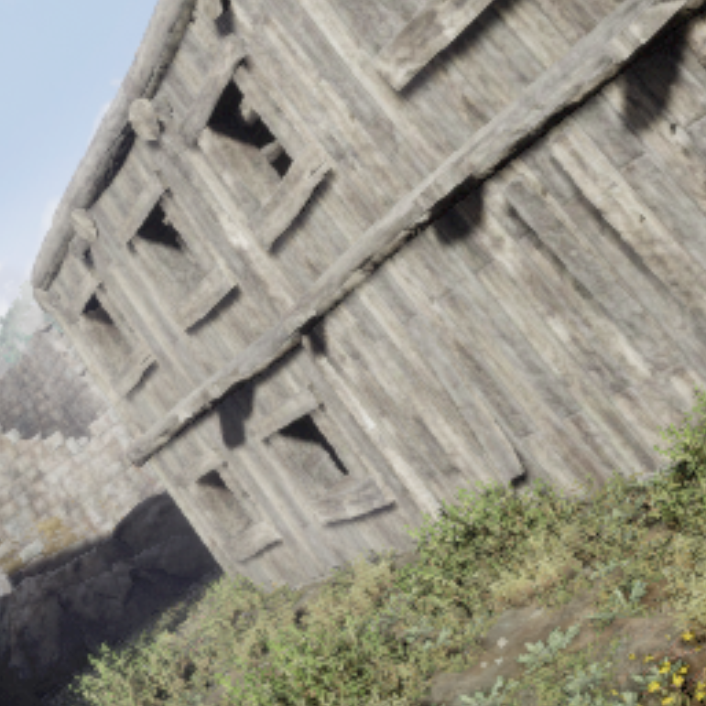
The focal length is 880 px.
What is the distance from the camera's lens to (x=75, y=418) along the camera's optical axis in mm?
29038

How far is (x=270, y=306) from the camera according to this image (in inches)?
353

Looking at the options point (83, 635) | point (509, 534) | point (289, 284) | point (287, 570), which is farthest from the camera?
point (83, 635)

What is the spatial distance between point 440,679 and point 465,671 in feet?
0.74

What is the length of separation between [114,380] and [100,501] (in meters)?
13.5

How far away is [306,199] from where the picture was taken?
25.4ft

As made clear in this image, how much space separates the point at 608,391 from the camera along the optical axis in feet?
22.3

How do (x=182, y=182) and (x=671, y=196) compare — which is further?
(x=182, y=182)

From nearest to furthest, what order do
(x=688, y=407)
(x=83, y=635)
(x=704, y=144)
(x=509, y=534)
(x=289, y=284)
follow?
(x=704, y=144) → (x=688, y=407) → (x=509, y=534) → (x=289, y=284) → (x=83, y=635)

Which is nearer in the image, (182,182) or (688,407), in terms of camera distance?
(688,407)

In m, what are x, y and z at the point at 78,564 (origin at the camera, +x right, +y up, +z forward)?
(-6.24, -4.79, 19.04)

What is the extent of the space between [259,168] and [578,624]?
16.4ft

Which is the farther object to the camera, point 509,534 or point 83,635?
point 83,635

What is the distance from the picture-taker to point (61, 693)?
51.7 feet

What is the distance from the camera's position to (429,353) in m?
7.70

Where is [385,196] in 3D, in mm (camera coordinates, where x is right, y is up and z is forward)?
(225, 1255, 7261)

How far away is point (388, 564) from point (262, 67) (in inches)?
201

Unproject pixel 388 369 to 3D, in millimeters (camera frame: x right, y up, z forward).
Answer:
(283, -160, 8099)

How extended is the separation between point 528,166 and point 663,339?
1.49m

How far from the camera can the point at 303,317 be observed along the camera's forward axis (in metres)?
8.18

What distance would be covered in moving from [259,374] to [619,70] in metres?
5.16

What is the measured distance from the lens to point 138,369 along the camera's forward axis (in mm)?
11193

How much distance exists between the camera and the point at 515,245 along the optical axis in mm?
6697
